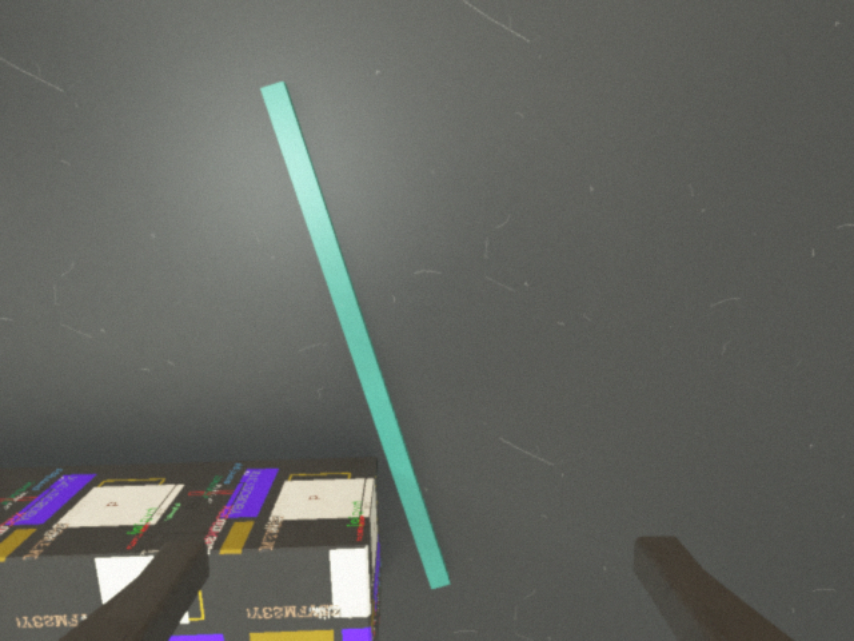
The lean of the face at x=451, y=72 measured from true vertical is 90 deg.
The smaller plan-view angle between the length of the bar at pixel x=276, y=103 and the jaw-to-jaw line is 74 deg.
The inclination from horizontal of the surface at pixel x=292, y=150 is 0 deg.
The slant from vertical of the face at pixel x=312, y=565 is 90 deg.
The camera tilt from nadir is 13 deg.
